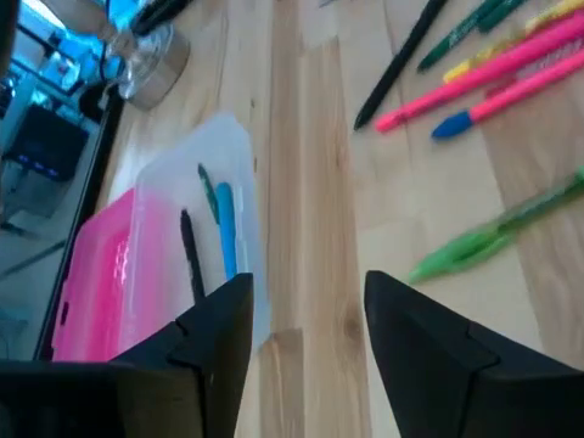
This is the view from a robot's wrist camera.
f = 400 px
[INFO] far object the green pen at (527, 213) vs the spot at (23, 341): spot at (23, 341)
[INFO] distance camera to the spot at (135, 325) (centimetres): 32.2
[INFO] the spot at (252, 288) camera depth (centimetres): 9.9
[INFO] the spot at (338, 125)/the spot at (365, 419) closer to camera: spot at (365, 419)
[INFO] lens-to-spot at (28, 335) distance (centimetres): 249.9
